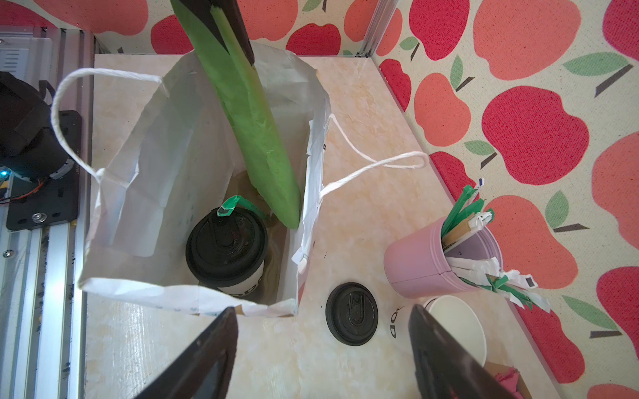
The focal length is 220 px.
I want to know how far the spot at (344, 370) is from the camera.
About 35.1 cm
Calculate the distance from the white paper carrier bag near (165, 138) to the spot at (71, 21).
About 56.9 cm
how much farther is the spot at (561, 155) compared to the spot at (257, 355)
About 6.8 cm
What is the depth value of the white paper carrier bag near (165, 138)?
About 17.9 cm
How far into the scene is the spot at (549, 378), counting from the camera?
About 43.3 cm
